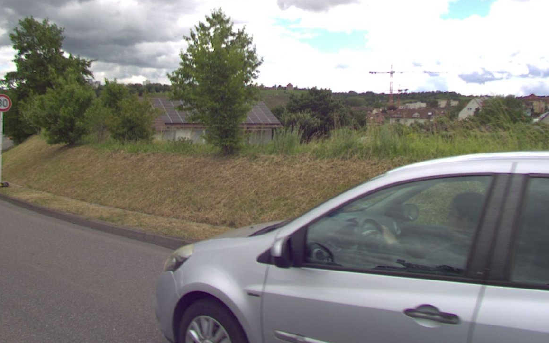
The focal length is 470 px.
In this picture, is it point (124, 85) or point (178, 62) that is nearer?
point (178, 62)

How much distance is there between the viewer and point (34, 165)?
62.0 feet

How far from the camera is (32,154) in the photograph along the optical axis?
21494mm

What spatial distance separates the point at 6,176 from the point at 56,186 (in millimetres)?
6851

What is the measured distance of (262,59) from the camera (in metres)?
14.5

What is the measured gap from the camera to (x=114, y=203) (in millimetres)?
11093

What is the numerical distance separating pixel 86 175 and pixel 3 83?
49.2 metres

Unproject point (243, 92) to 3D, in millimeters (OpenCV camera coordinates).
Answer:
(-781, -1899, 11584)

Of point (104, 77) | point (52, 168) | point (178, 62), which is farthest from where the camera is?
point (104, 77)

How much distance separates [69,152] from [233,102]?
32.7ft

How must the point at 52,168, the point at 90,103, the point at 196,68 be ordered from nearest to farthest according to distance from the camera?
1. the point at 196,68
2. the point at 52,168
3. the point at 90,103

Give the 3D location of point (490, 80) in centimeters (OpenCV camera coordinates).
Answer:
(353, -146, 801)

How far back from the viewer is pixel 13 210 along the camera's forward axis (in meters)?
10.7

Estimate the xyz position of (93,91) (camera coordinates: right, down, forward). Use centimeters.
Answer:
(-796, -341, 2006)

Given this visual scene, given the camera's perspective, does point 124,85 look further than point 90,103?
Yes

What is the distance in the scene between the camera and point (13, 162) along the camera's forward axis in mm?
21655

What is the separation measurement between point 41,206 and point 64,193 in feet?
9.48

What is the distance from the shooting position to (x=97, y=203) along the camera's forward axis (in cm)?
1151

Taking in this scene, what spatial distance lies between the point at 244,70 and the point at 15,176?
12.7 m

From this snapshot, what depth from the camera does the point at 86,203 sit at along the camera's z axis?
1134cm

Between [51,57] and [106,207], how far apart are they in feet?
141

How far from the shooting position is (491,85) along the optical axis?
8.07 meters

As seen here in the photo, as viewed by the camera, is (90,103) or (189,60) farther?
(90,103)
